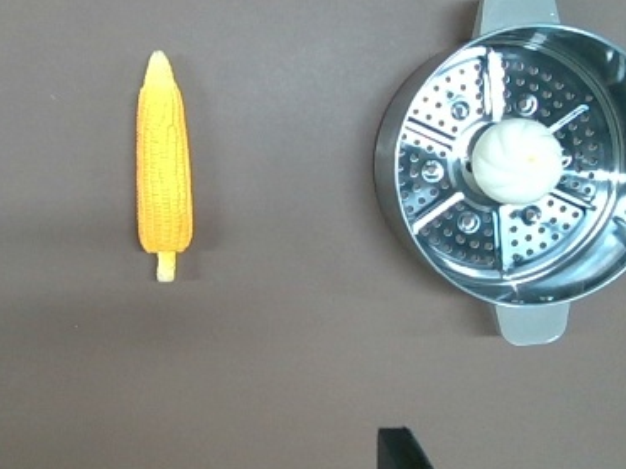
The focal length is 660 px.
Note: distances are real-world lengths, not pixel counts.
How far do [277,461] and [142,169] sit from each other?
1.050 feet

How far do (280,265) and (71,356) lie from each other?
0.731 feet

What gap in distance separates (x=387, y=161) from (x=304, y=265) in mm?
130

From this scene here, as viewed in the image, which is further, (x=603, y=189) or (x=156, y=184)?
(x=603, y=189)

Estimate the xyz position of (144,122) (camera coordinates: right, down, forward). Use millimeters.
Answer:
(-151, -100, 569)

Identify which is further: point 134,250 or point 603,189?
point 603,189

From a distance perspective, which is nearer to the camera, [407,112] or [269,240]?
[407,112]

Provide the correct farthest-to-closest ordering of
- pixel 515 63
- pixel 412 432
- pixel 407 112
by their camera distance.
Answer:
pixel 412 432 > pixel 515 63 > pixel 407 112

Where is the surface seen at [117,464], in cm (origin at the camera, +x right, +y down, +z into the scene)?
(-19.6, 23.0, 64.2)

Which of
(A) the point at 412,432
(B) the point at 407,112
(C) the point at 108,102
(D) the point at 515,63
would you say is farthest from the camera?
(A) the point at 412,432

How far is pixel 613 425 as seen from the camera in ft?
2.30

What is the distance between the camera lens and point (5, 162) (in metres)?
0.58

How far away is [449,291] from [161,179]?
29.7 centimetres

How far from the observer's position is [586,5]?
0.63 meters

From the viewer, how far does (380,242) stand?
2.100 ft

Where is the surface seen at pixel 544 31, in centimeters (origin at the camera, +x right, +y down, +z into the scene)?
(19.5, -17.4, 57.4)

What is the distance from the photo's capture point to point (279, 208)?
62.3 centimetres

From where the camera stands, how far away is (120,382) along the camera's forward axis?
629mm

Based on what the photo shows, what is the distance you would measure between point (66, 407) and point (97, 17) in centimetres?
37.7

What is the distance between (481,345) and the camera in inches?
26.35

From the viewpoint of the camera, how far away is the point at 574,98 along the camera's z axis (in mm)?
639

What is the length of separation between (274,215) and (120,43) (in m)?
0.22

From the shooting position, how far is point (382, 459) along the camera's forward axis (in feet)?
0.50
